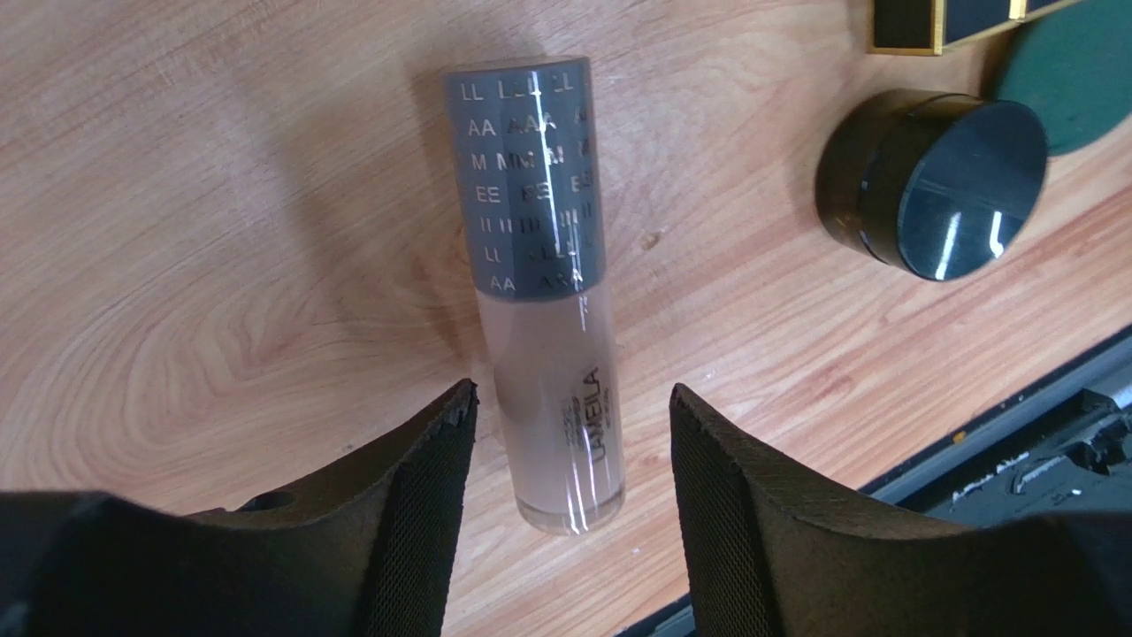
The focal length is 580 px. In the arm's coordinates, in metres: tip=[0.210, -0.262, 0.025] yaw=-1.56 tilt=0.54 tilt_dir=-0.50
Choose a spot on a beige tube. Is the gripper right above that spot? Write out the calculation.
Beige tube: pixel (545, 386)
Spot straight below the gripper: (571, 397)
Offset right in the picture ≈ -0.011 m
Offset up in the picture ≈ 0.013 m
Picture right, in the arm's axes = (cos(yaw), sin(yaw)) = (cos(-1.56), sin(-1.56)) = (0.011, -1.000)
Picture up, in the arm's axes = (-sin(yaw), cos(yaw)) = (1.000, 0.011)
Move = offset right × picture right + offset up × picture up = -0.011 × (0.011, -1.000) + 0.013 × (1.000, 0.011) = (0.013, 0.011) m
Target = tip + move = (0.210, -0.262) + (0.013, 0.011) = (0.223, -0.251) m
Length of the move = √(0.013² + 0.011²) = 0.017 m
Lined up (within 0.02 m)? 0.017 < 0.02, so yes
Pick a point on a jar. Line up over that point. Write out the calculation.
Jar: pixel (936, 180)
Spot straight below the gripper: (571, 397)
Offset right in the picture ≈ 0.086 m
Offset up in the picture ≈ 0.055 m
Picture right, in the arm's axes = (cos(yaw), sin(yaw)) = (cos(-1.56), sin(-1.56)) = (0.011, -1.000)
Picture up, in the arm's axes = (-sin(yaw), cos(yaw)) = (1.000, 0.011)
Move = offset right × picture right + offset up × picture up = 0.086 × (0.011, -1.000) + 0.055 × (1.000, 0.011) = (0.056, -0.085) m
Target = tip + move = (0.210, -0.262) + (0.056, -0.085) = (0.266, -0.347) m
Length of the move = √(0.056² + (-0.085)²) = 0.102 m
Lined up to begin with (within 0.02 m)? 0.102 ≥ 0.02, so no
